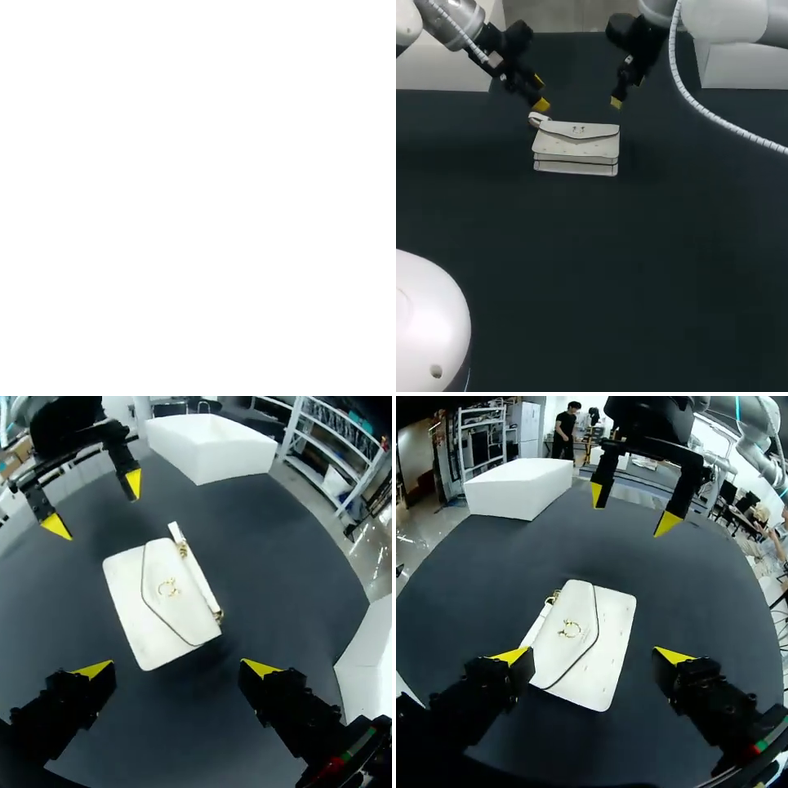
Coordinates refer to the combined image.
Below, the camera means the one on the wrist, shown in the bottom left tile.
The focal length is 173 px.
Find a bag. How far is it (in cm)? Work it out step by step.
Pixel: (163, 601)
Edge pixels: (119, 618), (196, 583)
Span in the image = √((196 - 119)² + (618 - 583)²) = 85 px
Physical span ≈ 13.0 cm
Depth = focal length × physical span / span in the image = 173 × 13.0 / 85 = 26.5 cm
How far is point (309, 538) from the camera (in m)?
0.352
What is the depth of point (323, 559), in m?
0.332
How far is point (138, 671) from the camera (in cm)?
28.2
